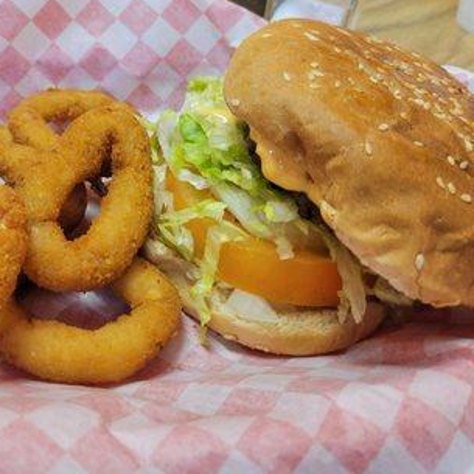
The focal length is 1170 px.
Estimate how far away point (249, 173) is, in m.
0.439
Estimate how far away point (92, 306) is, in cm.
45.6
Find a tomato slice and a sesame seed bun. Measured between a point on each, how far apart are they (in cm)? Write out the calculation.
Tomato slice: pixel (264, 261), depth ≈ 42.8 cm
Sesame seed bun: pixel (392, 160), depth ≈ 39.8 cm
Difference in the image plane ≈ 5.5 cm
Depth difference = 42.8 − 39.8 = 3.0 cm
Distance = √(difference in the image plane² + depth difference²) = √(5.5² + 3.0²) = 6.3 cm
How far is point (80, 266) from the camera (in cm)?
42.0
